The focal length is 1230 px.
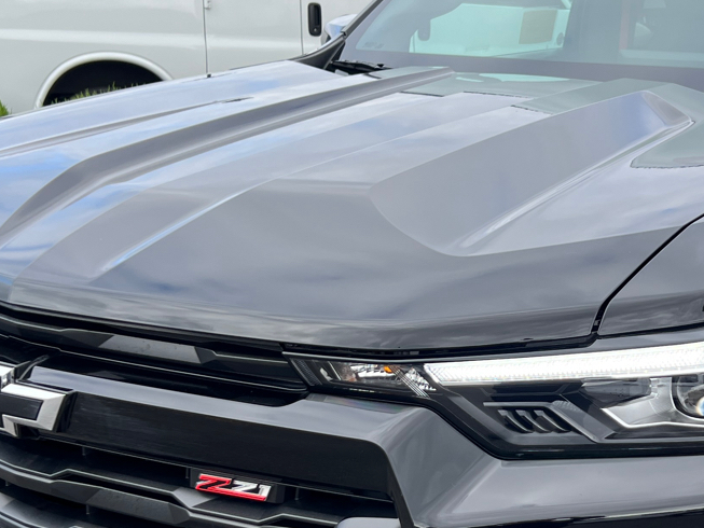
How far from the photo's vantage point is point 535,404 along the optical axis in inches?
54.9

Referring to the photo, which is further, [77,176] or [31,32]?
[31,32]

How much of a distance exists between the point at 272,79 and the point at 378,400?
58.3 inches

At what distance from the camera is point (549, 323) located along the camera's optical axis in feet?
4.58

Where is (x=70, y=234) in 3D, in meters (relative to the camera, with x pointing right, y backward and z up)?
(-0.38, -1.78, 0.04)

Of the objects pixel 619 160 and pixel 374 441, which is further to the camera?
pixel 619 160

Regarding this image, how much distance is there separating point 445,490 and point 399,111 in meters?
1.00

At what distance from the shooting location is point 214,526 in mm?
1531

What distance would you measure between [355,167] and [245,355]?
0.44m

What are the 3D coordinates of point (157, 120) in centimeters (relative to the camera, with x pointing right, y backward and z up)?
(-34, -232, 25)

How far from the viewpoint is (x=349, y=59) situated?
304 cm

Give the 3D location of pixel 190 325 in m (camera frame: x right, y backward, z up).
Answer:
(-0.19, -1.55, -0.08)

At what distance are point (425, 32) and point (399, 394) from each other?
1750mm

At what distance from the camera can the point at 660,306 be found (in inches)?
54.4

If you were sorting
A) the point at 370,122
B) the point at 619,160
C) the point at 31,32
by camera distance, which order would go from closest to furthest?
the point at 619,160, the point at 370,122, the point at 31,32

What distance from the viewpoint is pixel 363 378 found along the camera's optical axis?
1.45m

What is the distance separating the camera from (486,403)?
1400 mm

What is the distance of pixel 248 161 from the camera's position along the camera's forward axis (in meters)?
1.94

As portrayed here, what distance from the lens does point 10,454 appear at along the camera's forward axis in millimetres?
1756

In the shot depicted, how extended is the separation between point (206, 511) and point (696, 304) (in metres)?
0.65

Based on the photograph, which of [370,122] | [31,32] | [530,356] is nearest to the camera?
[530,356]

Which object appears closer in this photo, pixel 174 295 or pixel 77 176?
pixel 174 295

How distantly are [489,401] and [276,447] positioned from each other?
260 mm
